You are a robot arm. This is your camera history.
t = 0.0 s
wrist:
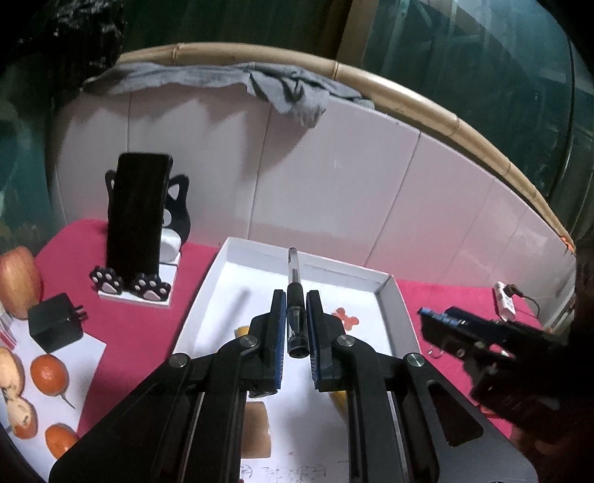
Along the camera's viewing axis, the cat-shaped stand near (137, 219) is 21 centimetres out.
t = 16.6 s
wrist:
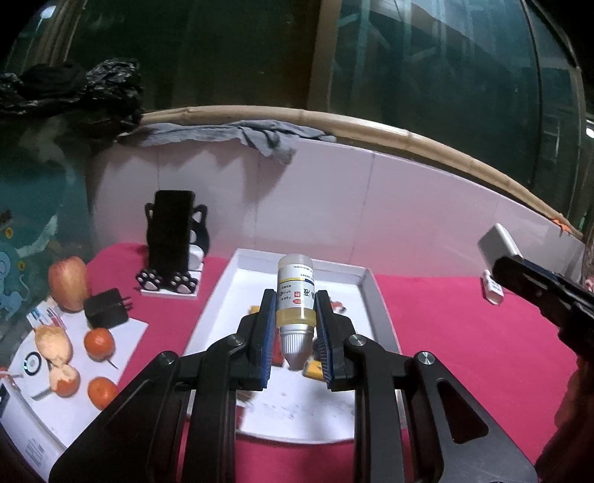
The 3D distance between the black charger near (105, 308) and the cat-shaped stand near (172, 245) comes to 15 centimetres.
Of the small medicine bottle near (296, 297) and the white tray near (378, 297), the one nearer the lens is the small medicine bottle.
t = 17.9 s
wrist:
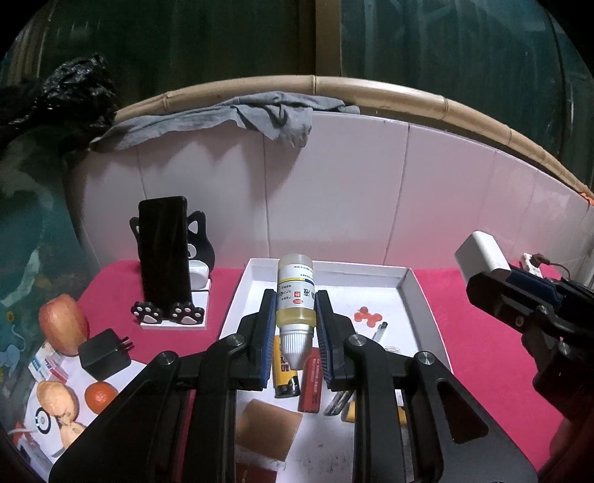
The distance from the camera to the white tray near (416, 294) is 29 centimetres.
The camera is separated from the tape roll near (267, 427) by 14 centimetres.
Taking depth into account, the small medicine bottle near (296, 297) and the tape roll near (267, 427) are 13 centimetres apart.
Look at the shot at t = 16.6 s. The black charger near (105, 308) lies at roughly 22 centimetres from the camera.
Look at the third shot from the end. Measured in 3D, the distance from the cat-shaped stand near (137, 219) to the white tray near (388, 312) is 35 centimetres.
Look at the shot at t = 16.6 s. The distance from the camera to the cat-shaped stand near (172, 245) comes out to 33 centimetres.
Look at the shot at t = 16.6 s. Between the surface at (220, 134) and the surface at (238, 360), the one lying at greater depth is the surface at (220, 134).
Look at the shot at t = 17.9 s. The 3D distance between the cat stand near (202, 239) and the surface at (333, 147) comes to 22 centimetres.
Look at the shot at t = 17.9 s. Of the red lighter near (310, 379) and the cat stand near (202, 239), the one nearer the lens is the red lighter.
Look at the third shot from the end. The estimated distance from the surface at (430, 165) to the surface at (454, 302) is 28 centimetres.
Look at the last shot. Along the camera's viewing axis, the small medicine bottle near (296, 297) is 11 centimetres out.
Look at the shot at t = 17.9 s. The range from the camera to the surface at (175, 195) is 30 centimetres.
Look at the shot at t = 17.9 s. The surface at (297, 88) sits 26 centimetres from the camera.
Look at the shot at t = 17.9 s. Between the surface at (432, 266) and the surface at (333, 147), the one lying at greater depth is the surface at (432, 266).
